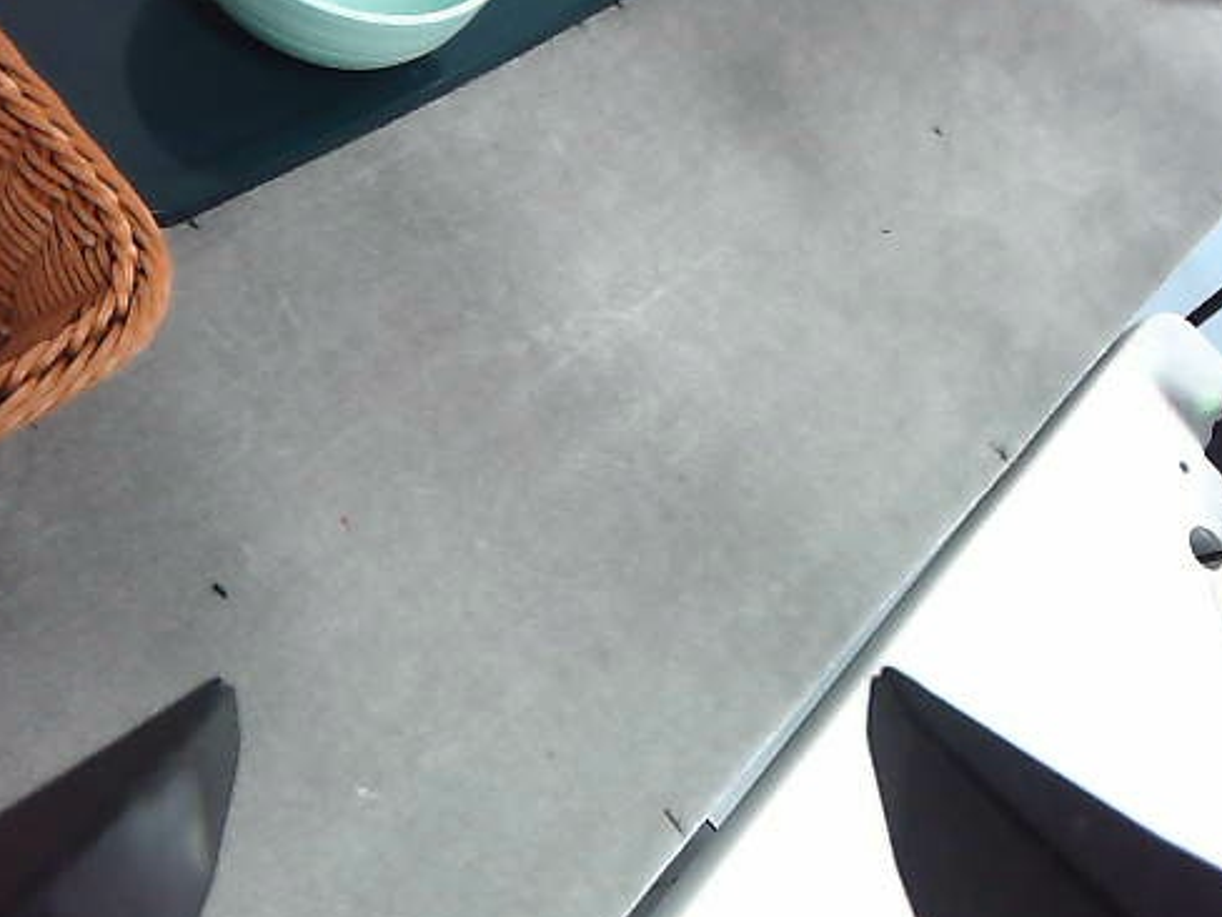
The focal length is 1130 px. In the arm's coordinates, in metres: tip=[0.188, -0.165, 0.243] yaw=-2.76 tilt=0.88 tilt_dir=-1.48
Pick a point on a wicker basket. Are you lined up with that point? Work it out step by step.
Wicker basket: at (6, 281)
Spot straight below the gripper: (294, 893)
Error right in the picture ≈ -0.101 m
Error up in the picture ≈ 0.156 m
Picture right, in the arm's axes = (cos(yaw), sin(yaw)) = (cos(-2.76), sin(-2.76)) = (-0.928, -0.372)
Picture up, in the arm's axes = (-sin(yaw), cos(yaw)) = (0.372, -0.928)
Move = error right × picture right + error up × picture up = -0.101 × (-0.928, -0.372) + 0.156 × (0.372, -0.928) = (0.152, -0.107) m
New position = tip + move = (0.188, -0.165) + (0.152, -0.107) = (0.340, -0.272) m
Length of the move = √(0.152² + (-0.107)²) = 0.186 m
Lined up (within 0.02 m)? 0.186 ≥ 0.02, so no
